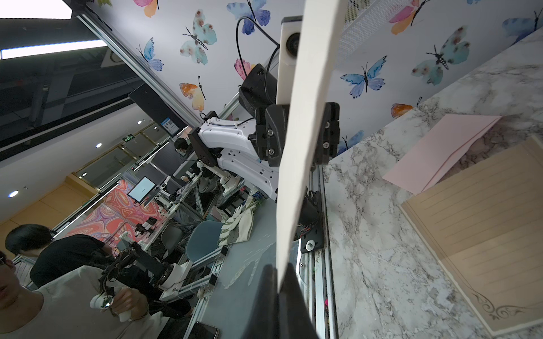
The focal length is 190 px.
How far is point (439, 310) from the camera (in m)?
0.270
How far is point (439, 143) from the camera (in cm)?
44.4
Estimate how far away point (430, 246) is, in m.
0.310
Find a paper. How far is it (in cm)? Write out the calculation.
Position in the image: (423, 166)
Edge pixels: (401, 187), (474, 115)
Span in the image = sqrt((474 - 401)^2 + (187 - 115)^2) = 103 px
Actual span: about 22.1 cm
Distance from the camera = focal length * actual span / span in the image = 190 * 22.1 / 103 = 40.8 cm
